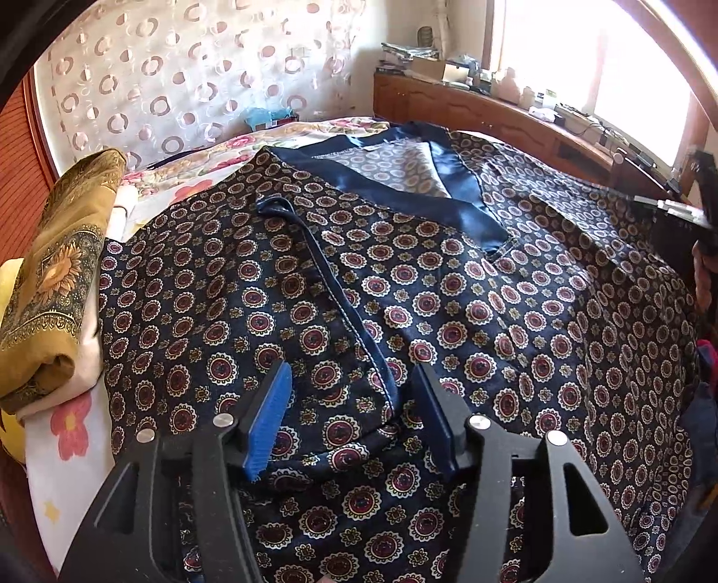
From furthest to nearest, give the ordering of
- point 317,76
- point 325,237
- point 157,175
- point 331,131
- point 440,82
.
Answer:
1. point 317,76
2. point 440,82
3. point 331,131
4. point 157,175
5. point 325,237

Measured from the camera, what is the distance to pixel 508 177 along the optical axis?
0.247 meters

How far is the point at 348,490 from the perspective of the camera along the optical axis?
0.088m

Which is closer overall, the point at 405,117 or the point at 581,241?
the point at 581,241

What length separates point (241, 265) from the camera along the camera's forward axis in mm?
155

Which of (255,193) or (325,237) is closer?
(325,237)

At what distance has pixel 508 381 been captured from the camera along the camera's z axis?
0.111 metres

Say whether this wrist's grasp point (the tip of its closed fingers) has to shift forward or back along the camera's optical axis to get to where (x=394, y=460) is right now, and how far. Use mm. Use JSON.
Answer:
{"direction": "back", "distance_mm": 36}

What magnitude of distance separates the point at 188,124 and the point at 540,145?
203.4cm

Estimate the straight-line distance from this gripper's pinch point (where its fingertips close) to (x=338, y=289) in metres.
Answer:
0.045

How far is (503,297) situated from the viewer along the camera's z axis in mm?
146

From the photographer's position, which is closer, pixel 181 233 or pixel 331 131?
pixel 181 233

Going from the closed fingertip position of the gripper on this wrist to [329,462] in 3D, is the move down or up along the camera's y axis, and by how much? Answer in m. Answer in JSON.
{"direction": "down", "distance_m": 0.021}

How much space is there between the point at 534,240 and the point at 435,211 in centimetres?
8.7

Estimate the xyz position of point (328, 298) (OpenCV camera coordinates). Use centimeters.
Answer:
(-1.2, -0.2, 14.2)

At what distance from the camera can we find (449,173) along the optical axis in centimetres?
24.6

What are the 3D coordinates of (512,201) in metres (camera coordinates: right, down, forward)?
(0.152, -0.098, 0.219)

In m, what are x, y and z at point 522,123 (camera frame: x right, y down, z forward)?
(0.826, -0.880, 0.946)

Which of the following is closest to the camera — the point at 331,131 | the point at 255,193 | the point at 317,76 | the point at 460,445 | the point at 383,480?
the point at 460,445

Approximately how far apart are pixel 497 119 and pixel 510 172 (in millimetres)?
1270

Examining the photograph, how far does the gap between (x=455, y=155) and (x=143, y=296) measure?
0.335 meters

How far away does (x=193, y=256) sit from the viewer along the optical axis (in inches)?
6.43

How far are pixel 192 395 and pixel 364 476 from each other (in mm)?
80

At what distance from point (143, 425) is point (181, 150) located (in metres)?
1.981

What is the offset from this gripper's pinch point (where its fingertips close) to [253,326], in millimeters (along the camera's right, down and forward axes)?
(-49, -24, 0)

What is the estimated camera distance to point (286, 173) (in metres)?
0.219

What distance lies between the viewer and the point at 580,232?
18.2 cm
